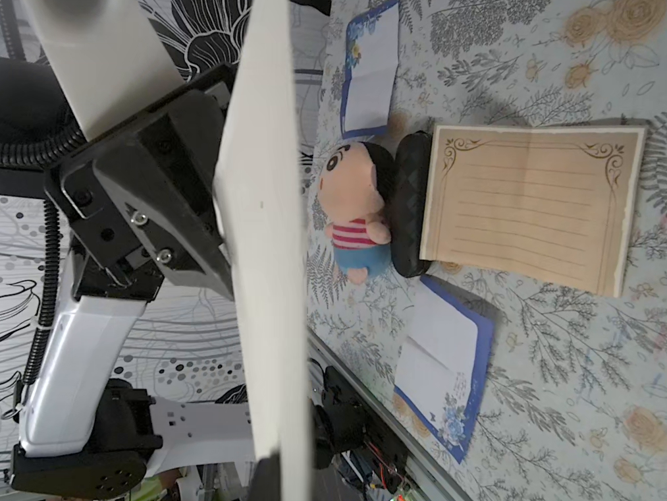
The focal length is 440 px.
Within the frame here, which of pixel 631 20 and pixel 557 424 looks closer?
pixel 631 20

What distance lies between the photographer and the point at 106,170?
6.34 inches

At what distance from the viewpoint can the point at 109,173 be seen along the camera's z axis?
0.527ft

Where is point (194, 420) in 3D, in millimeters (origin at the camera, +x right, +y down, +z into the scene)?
(-157, 176, 487)

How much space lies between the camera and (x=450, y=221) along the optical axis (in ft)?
1.588

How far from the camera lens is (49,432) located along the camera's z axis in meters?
0.352

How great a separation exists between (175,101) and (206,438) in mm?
400

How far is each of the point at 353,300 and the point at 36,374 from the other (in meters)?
0.457

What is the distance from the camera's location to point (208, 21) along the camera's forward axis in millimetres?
690

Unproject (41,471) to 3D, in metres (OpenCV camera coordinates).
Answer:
(-0.249, 0.174, 0.356)

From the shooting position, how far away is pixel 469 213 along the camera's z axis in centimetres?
47.7

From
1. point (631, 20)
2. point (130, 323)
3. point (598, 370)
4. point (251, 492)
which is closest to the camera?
point (251, 492)

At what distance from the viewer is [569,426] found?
433 millimetres

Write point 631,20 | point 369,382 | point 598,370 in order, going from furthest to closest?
1. point 369,382
2. point 598,370
3. point 631,20

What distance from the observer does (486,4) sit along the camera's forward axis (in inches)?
18.82

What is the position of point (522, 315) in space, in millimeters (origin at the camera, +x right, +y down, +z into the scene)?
(181, 58, 466)

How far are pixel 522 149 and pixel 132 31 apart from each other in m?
0.388

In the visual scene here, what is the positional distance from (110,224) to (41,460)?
0.279 m

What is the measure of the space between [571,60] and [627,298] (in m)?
0.194

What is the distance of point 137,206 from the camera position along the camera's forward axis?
163 mm

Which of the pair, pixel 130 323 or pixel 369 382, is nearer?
pixel 130 323

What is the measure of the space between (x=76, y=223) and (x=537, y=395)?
42.9 centimetres
